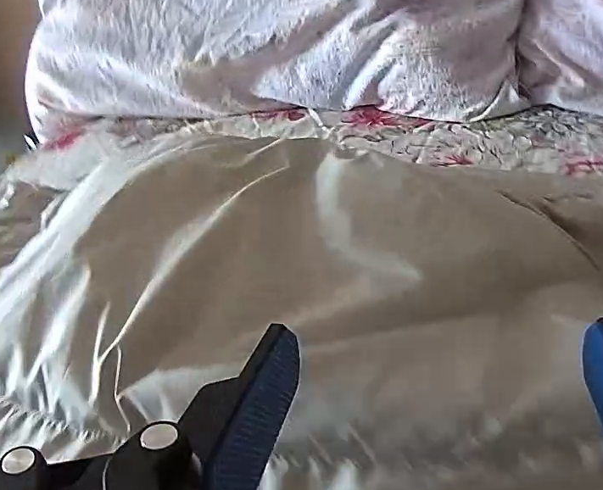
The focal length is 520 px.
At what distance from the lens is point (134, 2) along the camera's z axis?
1.731ft

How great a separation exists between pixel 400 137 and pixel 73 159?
1.181ft

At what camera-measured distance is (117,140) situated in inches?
21.39

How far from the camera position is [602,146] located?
34.0cm

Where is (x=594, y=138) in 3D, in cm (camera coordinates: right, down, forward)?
(22.4, -8.1, 35.1)

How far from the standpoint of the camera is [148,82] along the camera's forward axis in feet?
1.702

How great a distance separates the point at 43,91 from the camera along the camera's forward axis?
1.960 feet

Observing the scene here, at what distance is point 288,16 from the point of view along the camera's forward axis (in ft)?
1.449

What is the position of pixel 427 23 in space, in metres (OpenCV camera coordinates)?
(0.097, -0.182, 0.392)

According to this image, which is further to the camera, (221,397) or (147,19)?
(147,19)

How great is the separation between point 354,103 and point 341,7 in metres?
0.088

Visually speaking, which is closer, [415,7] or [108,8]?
[415,7]

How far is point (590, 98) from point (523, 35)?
8.1cm

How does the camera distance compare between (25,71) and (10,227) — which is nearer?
(10,227)

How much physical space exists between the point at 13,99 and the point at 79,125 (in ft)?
1.389

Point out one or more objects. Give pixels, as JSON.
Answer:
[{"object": "jacket", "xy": [399, 255]}]

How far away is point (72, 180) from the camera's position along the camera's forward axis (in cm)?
49.9

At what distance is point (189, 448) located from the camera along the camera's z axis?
8.3 cm
